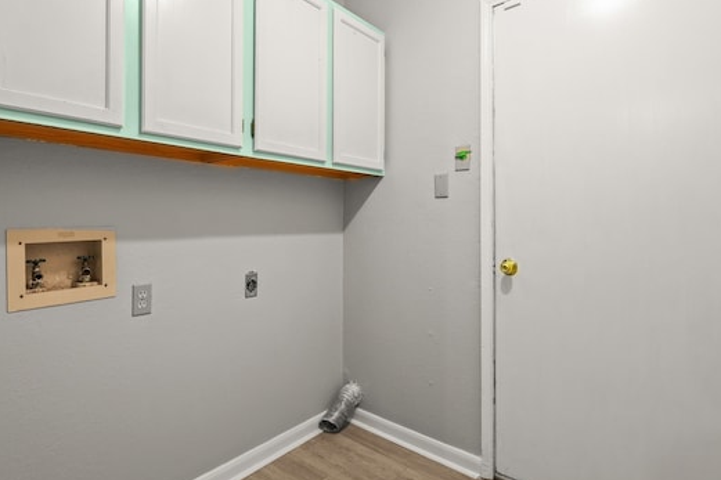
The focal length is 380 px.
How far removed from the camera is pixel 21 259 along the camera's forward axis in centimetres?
114

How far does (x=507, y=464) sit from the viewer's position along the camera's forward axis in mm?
1851

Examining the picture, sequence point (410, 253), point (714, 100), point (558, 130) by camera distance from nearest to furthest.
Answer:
point (714, 100), point (558, 130), point (410, 253)

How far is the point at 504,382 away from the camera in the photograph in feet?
6.06

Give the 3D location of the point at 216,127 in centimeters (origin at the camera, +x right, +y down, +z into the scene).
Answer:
(-53, -41, 134)

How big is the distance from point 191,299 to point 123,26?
3.48 ft

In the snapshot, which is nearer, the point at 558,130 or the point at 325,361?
the point at 558,130

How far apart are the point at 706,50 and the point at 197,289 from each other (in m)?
2.09

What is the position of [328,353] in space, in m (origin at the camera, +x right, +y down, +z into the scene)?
(-0.21, 0.69, 2.35)

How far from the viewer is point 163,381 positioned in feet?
5.03

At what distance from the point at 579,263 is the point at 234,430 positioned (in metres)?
1.70

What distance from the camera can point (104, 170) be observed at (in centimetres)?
132

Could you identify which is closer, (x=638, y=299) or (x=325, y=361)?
(x=638, y=299)

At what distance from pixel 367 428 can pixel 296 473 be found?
55 centimetres

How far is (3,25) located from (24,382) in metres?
1.07

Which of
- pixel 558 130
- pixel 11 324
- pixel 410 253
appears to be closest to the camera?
pixel 11 324

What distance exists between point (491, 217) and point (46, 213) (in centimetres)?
179

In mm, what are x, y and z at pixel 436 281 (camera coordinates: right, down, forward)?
(388, 212, 2048)

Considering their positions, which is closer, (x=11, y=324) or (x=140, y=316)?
(x=11, y=324)

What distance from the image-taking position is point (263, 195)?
191 cm

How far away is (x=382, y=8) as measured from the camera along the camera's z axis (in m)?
2.15

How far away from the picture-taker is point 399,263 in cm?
217

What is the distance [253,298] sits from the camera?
6.18 feet
